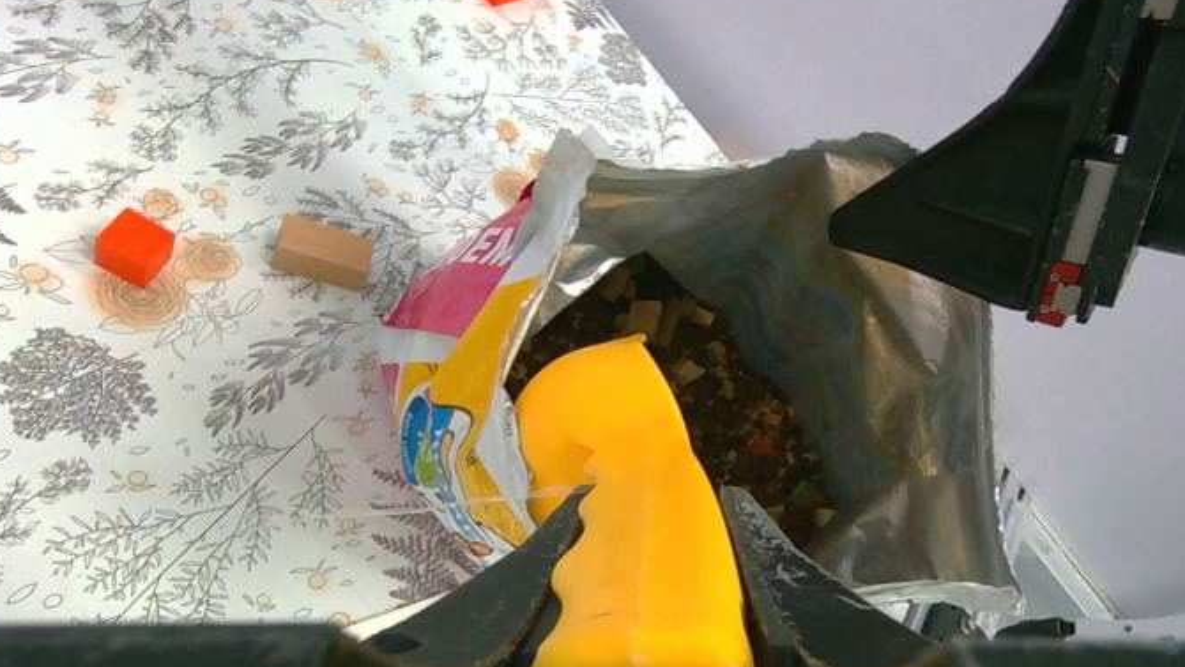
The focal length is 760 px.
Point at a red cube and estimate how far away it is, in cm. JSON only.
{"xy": [135, 246], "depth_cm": 37.9}
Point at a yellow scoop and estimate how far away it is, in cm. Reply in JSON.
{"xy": [635, 595], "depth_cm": 8.7}
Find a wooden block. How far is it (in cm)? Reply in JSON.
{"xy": [322, 252], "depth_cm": 43.6}
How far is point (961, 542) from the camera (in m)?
0.27
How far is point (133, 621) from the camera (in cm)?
34.1
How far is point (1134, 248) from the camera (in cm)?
21.3
